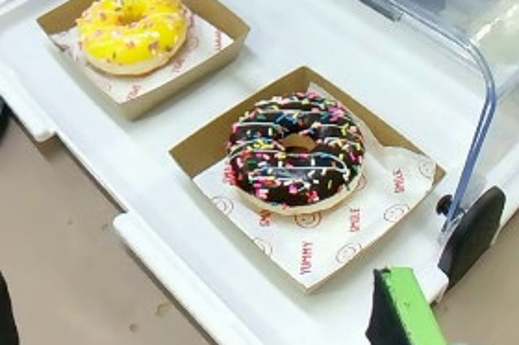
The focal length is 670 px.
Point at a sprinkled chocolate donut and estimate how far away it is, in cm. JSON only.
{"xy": [297, 145], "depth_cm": 44.3}
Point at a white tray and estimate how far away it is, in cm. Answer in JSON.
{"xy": [297, 344], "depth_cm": 38.2}
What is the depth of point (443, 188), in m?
0.439
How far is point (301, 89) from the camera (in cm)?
50.0
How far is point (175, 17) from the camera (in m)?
0.548
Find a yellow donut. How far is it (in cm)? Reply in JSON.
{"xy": [132, 32], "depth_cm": 53.9}
